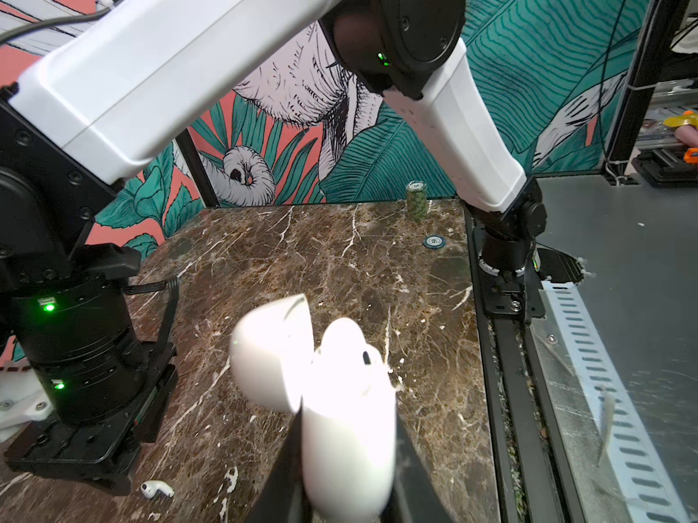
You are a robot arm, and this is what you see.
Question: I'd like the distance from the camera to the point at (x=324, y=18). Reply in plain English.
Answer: About 8.7 inches from the camera.

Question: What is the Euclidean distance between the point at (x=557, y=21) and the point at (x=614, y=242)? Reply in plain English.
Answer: Around 14.8 inches, point to point.

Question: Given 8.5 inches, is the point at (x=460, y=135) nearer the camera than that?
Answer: No.

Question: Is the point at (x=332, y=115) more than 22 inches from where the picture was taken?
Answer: Yes.

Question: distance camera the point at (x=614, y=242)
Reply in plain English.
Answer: Maybe 18.2 inches.

